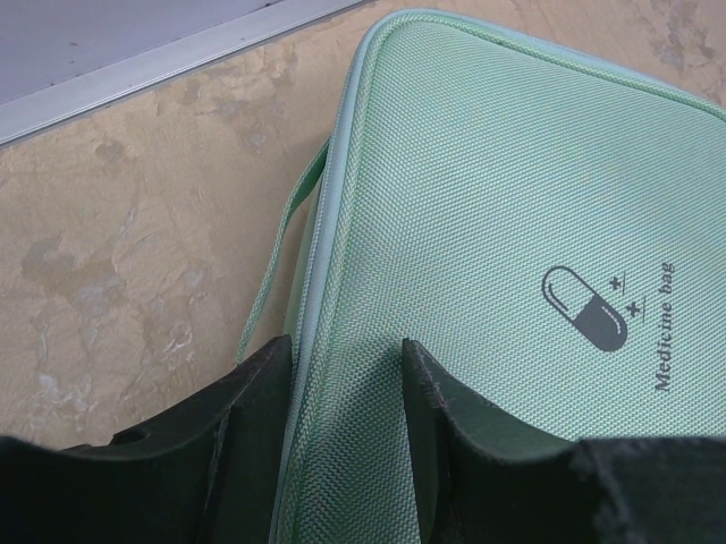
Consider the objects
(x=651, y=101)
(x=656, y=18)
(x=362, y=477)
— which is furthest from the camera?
(x=656, y=18)

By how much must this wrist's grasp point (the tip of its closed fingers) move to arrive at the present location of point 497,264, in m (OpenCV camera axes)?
(0.055, -0.028, 0.014)

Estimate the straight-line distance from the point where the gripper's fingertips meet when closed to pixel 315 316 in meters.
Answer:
0.016

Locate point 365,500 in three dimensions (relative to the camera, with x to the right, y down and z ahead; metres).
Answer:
(-0.001, 0.068, 0.132)

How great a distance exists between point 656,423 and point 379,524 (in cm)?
10.9

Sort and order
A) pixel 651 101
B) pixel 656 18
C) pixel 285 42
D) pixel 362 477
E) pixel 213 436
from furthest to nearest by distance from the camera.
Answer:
1. pixel 656 18
2. pixel 285 42
3. pixel 651 101
4. pixel 362 477
5. pixel 213 436

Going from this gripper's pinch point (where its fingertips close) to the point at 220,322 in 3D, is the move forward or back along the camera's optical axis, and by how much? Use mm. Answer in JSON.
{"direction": "forward", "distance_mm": 74}

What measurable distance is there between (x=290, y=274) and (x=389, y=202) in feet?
0.319

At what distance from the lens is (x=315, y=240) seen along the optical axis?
6.01 inches

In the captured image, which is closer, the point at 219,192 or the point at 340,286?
the point at 340,286

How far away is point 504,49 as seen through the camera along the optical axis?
0.631ft

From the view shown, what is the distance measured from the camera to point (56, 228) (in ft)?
0.696

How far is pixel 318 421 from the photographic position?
0.440ft

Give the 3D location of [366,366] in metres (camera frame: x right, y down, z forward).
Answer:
(-0.001, 0.029, 0.143)

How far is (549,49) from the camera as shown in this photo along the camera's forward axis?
0.650 ft

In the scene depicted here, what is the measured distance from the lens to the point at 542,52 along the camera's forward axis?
196 millimetres

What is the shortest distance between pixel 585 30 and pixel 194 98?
1.033 ft

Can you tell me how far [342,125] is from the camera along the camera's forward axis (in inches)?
6.46

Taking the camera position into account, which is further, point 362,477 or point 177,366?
point 177,366

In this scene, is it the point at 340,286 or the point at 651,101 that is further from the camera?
the point at 651,101

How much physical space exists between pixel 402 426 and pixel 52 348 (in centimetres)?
16.6

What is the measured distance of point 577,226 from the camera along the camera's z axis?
17.3 centimetres

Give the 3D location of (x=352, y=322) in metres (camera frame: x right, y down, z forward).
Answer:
(-0.006, 0.015, 0.146)

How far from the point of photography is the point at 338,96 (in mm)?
276

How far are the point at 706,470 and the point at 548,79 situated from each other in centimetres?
19.5

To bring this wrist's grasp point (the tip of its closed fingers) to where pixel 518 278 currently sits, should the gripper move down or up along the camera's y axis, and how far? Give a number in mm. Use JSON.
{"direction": "up", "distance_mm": 23}

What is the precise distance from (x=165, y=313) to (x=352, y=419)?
0.415 feet
